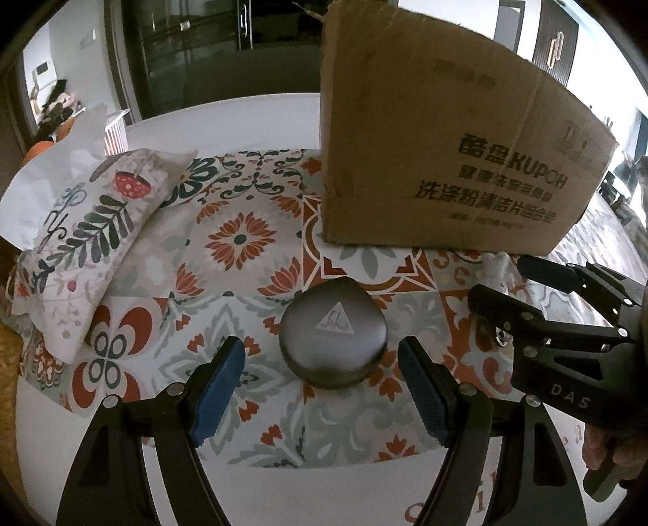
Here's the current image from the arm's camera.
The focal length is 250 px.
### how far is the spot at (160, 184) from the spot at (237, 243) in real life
Around 105mm.

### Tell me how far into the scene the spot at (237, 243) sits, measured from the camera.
Around 176mm.

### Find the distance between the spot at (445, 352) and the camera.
Around 133mm.

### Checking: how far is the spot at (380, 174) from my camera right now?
Around 122mm.

